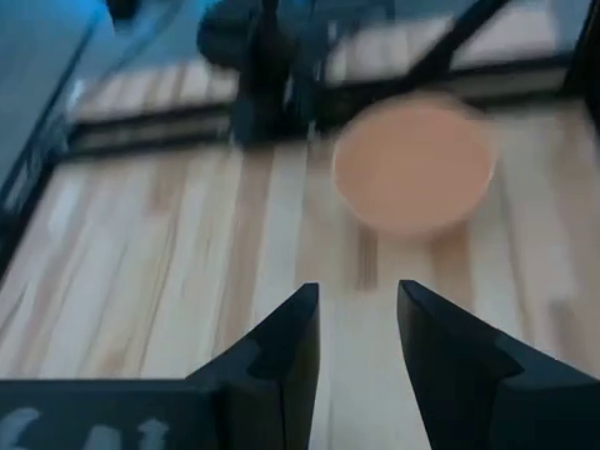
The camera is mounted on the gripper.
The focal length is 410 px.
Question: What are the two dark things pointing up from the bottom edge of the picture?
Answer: The gripper's fingers

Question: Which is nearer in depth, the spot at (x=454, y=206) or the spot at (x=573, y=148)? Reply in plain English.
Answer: The spot at (x=454, y=206), it seems.

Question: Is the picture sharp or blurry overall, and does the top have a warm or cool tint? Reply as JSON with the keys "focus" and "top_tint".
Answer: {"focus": "blurry", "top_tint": "cool"}

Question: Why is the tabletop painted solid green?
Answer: It isn't; it's striped, light and brown wood.

